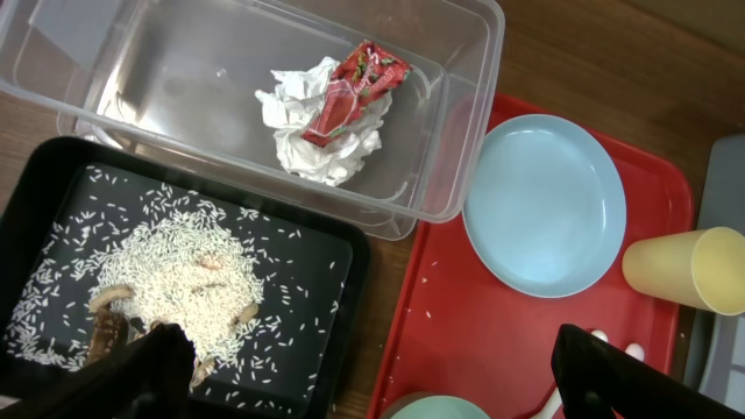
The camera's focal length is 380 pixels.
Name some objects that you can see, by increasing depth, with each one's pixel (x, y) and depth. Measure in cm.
1. brown dried pod: [110, 328]; 28.6 cm
2. brown dried pod: [106, 296]; 30.1 cm
3. white rice pile: [186, 270]; 31.8 cm
4. brown dried pod: [207, 261]; 32.2 cm
5. crumpled white tissue: [298, 97]; 32.3 cm
6. brown dried pod: [252, 310]; 32.4 cm
7. yellow cup: [699, 269]; 32.7 cm
8. clear plastic bin: [168, 82]; 33.6 cm
9. black tray: [316, 283]; 34.0 cm
10. red candy wrapper: [370, 71]; 34.6 cm
11. red tray: [456, 329]; 36.0 cm
12. light blue plate: [545, 210]; 39.3 cm

